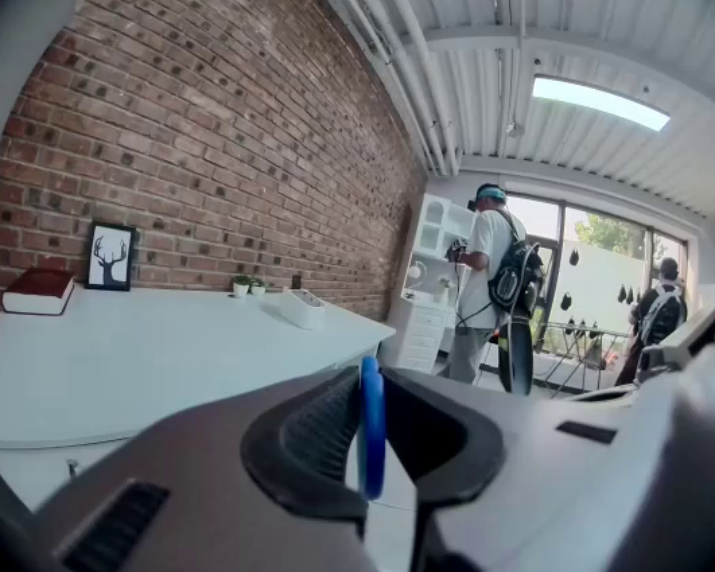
Which is at a greater distance from the camera, the surface at (368, 272) or the scissors at (370, 430)?
Answer:
The surface at (368, 272).
Which has the larger depth value, the surface at (551, 220) or the surface at (384, 154)?
Answer:
The surface at (551, 220).
What depth does the camera see the surface at (222, 264) at?
Answer:
0.81m.
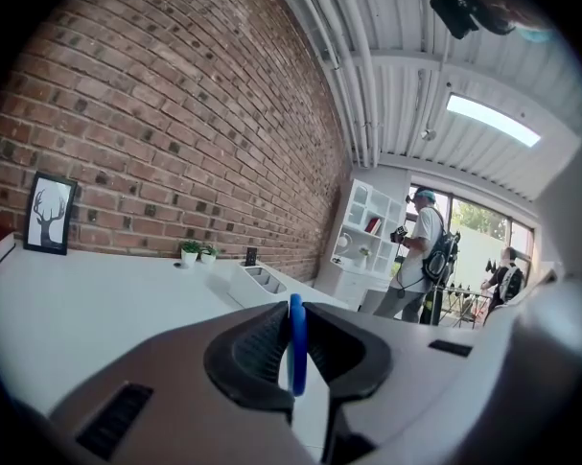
Which is at a greater distance from the camera, the scissors at (295, 343) or the surface at (415, 162)?
Answer:
The surface at (415, 162).
Which has the larger depth value, the surface at (177, 290) or the surface at (337, 277)?
Answer:
The surface at (337, 277).
What depth does the camera see the surface at (358, 270) at?
Answer:
1.73m.
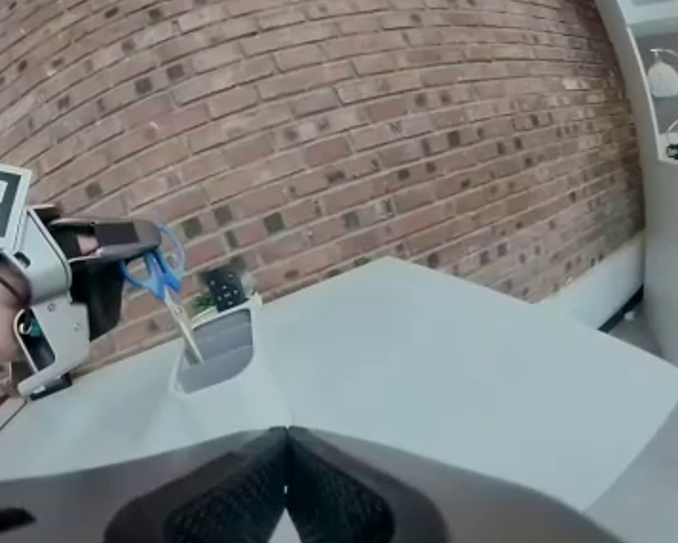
Which is at a greater distance from the camera, the surface at (114, 412) or the surface at (263, 112)?
Answer:
The surface at (263, 112).
Which has the larger depth value, the container at (221, 344) or the surface at (245, 505)?
Answer:
The container at (221, 344).
What depth does the camera see the surface at (536, 280) at?
Answer:
0.98m.
